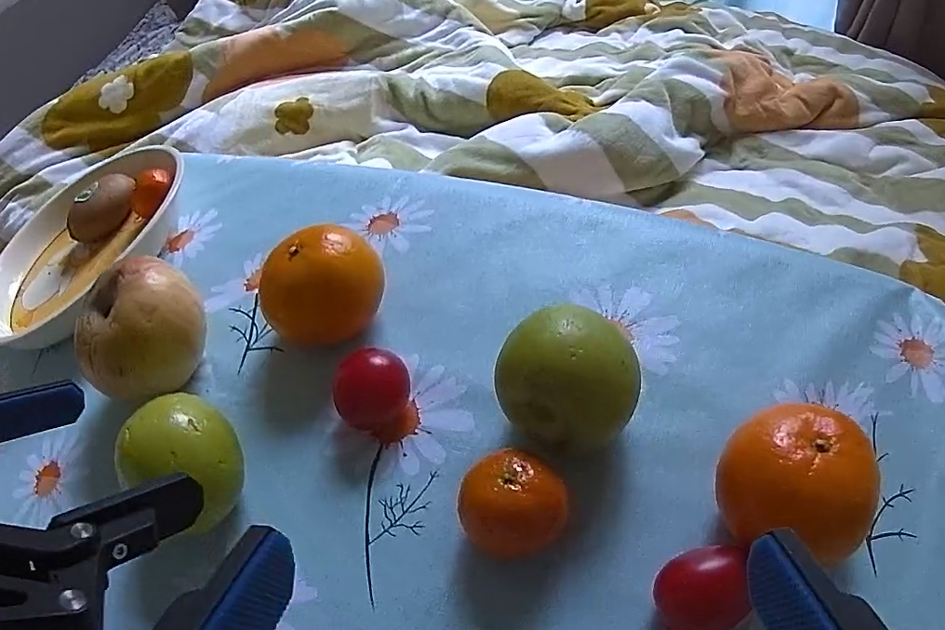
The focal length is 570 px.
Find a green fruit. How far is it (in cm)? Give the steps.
Location: (568, 377)
Endpoints: (509, 336), (629, 419)
Size in the image = sqrt((629 - 509)^2 + (419 - 336)^2) = 146 px
Real size ≈ 5.0 cm
Depth = focal length * real size / size in the image = 570 * 5.0 / 146 = 19.5 cm
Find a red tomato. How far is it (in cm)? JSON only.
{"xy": [702, 600], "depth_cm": 15.6}
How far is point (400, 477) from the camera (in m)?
0.214
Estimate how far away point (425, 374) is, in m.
0.243
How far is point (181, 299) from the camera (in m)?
0.227
